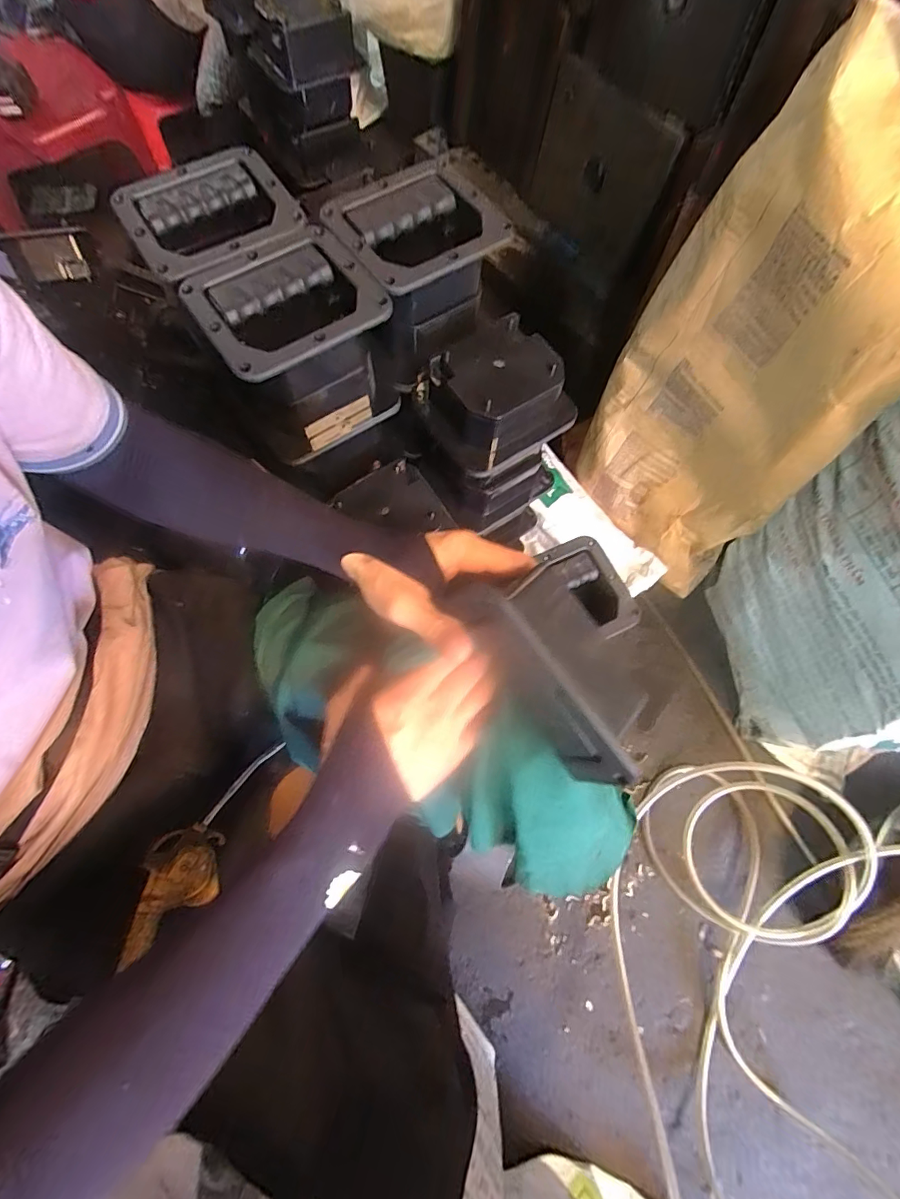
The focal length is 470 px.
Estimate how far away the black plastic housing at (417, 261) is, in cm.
50.4
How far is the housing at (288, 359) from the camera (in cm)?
47.2
